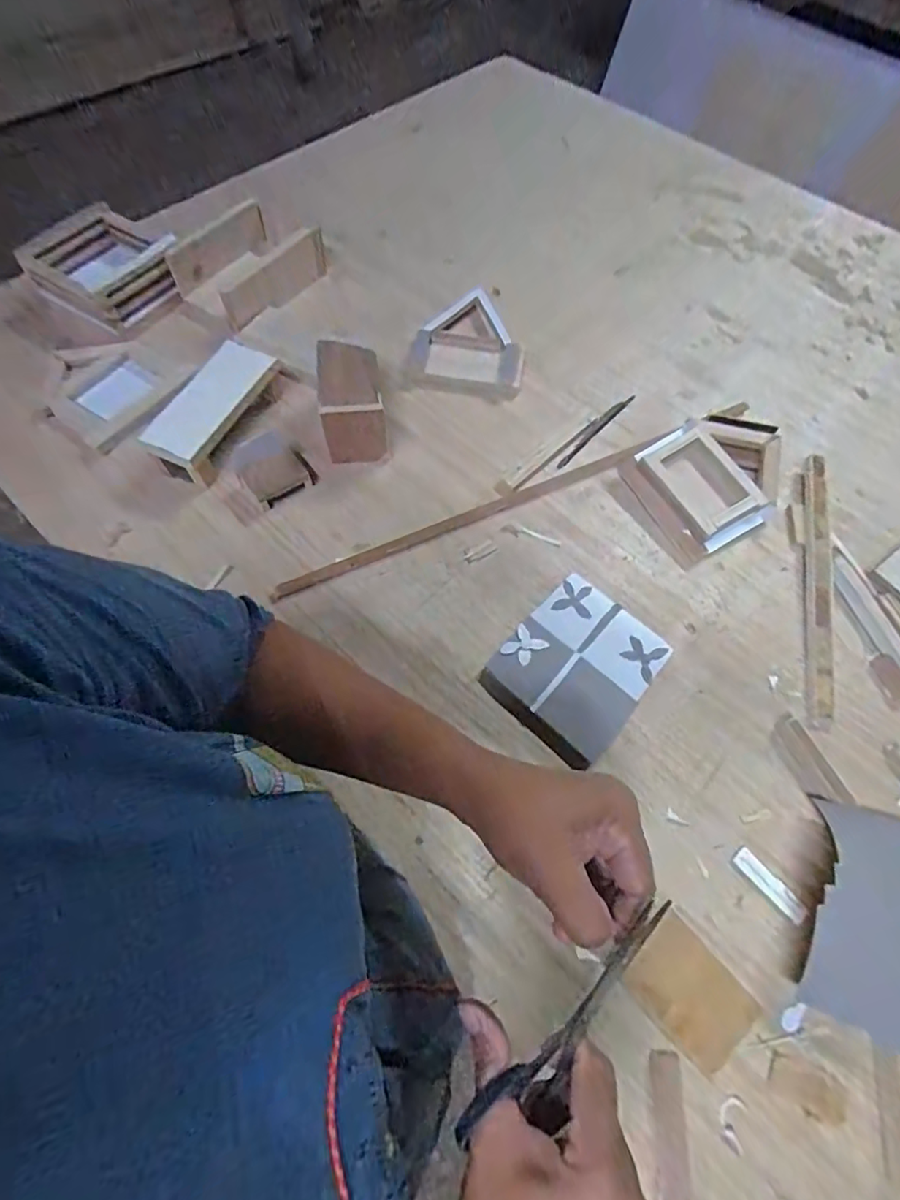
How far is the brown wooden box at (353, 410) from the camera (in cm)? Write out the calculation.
Edge pixels: (341, 341), (357, 463)
Actual size ≈ 13.8 cm
Size in pixels = sqrt((357 - 341)^2 + (463 - 341)^2) = 123 px
Focal length ≈ 540 px
Distance from the camera = focal length * actual size / size in pixels = 540 * 13.8 / 123 = 60.6 cm
